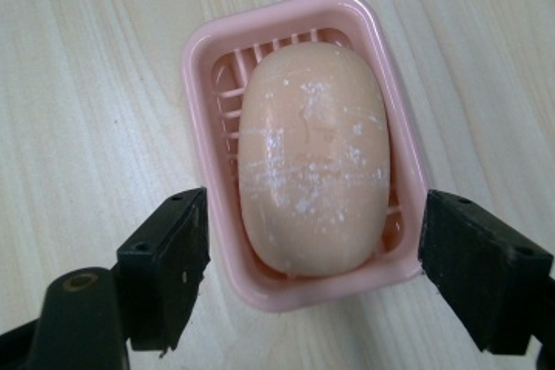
Horizontal move in the image needed to bring the smooth tan soap bar to the pink soap dish seen at x=228, y=45: left.
In image terms, the vertical direction the pink soap dish seen at x=228, y=45 must move to reach the smooth tan soap bar is down.
